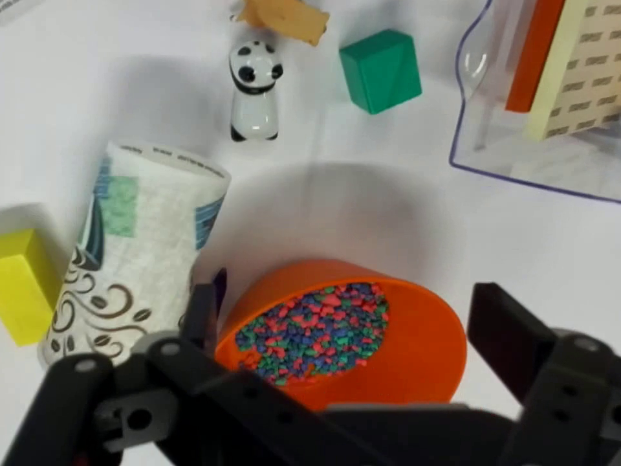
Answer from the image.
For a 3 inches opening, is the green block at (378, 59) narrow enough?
Yep.
